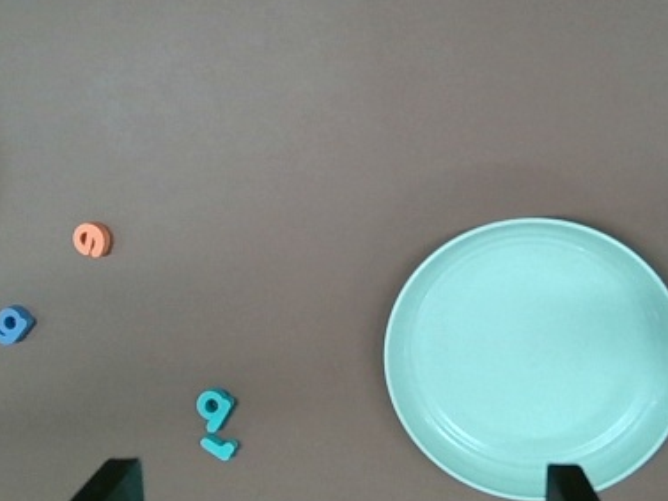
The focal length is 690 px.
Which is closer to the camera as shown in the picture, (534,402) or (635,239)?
(635,239)

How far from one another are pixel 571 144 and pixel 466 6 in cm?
11.2

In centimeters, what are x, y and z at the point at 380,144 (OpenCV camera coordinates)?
(3.2, -7.3, 46.5)

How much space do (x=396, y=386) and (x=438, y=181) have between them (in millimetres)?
145

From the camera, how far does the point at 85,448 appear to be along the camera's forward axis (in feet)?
1.91

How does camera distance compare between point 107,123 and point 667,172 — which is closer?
point 667,172

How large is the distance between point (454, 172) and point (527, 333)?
12.1cm

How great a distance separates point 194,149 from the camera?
501 mm

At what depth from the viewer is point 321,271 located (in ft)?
1.63

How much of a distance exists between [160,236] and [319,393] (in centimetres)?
16.7

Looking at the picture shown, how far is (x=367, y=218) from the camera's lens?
1.570 ft

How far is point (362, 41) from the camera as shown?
453 mm

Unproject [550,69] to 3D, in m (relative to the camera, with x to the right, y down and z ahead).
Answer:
(0.139, -0.116, 0.426)

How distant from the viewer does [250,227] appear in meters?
0.50

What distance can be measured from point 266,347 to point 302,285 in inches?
2.24

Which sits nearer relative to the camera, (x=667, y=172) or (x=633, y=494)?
(x=667, y=172)

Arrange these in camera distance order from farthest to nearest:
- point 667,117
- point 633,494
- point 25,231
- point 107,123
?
point 25,231, point 107,123, point 633,494, point 667,117

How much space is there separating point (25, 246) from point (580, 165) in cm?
42.1

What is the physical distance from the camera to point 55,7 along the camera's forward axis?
0.51 meters

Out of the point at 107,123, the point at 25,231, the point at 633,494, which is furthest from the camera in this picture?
the point at 25,231

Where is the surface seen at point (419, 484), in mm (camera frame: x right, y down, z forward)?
(64, 174, 511)

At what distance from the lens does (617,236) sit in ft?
1.43

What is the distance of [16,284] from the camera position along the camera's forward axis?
565 mm
